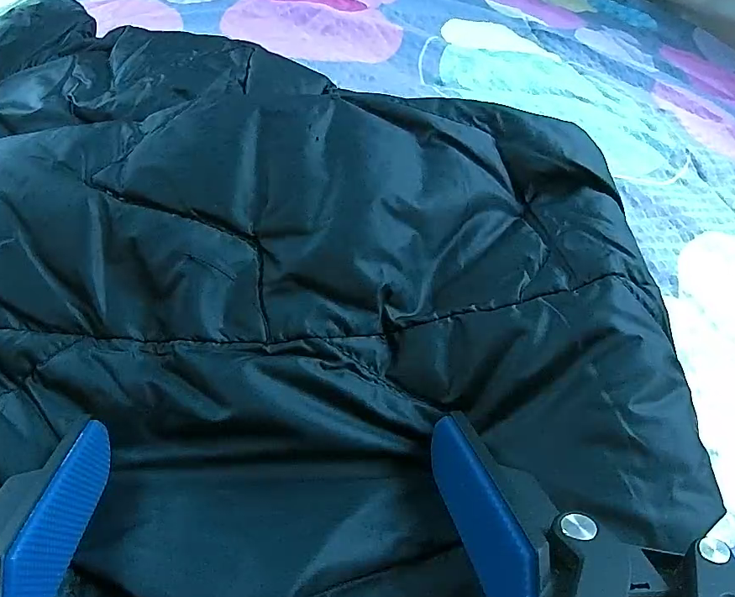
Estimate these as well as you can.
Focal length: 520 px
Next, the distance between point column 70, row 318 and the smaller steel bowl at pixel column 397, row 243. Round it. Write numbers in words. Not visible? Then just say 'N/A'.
N/A

For this image, determine the depth of the black quilted puffer jacket at pixel column 186, row 271. Round it. Write numbers in words. Not visible? Then just say 'N/A'.
Twelve centimetres.

